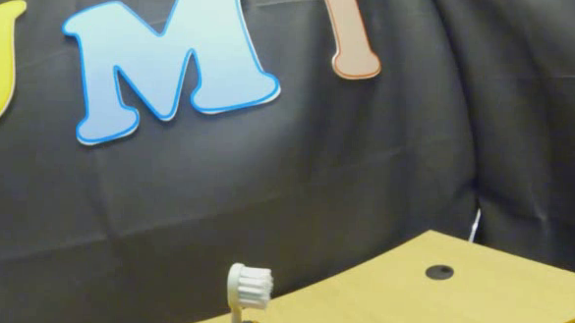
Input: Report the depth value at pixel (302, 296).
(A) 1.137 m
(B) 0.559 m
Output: (B) 0.559 m
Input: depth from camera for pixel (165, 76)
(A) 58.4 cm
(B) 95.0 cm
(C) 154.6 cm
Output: (A) 58.4 cm
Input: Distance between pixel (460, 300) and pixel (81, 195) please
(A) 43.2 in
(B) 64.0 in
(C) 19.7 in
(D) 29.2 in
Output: (D) 29.2 in
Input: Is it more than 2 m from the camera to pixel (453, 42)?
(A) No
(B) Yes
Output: (A) No
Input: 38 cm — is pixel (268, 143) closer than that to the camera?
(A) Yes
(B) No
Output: (B) No
